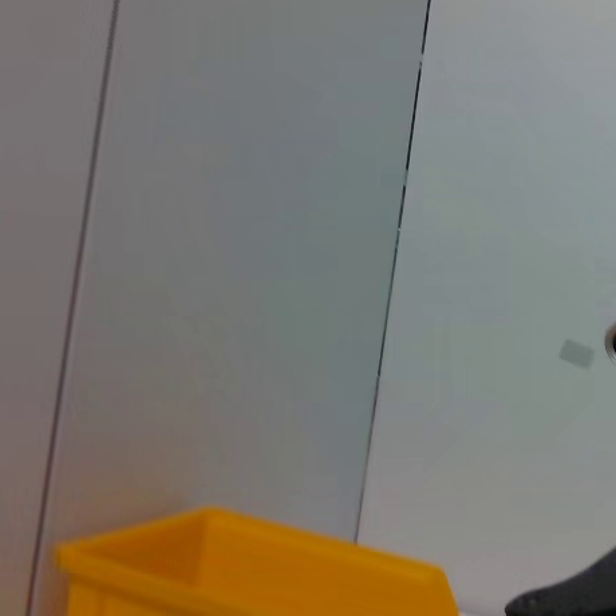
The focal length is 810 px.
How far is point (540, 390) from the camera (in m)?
0.788
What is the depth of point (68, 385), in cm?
47.7
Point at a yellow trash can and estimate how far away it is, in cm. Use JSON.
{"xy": [249, 563], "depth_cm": 56.6}
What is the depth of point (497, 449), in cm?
79.9
